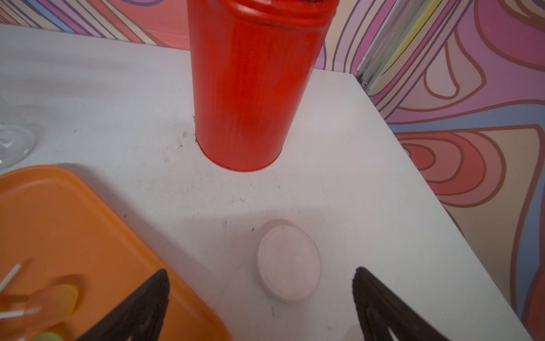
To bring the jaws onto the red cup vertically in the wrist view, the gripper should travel 0.076 metres up.
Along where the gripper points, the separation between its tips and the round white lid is 0.047 metres.
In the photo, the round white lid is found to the right of the gripper.
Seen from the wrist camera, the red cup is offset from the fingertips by 0.010 metres to the left.
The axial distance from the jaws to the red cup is 0.080 metres.
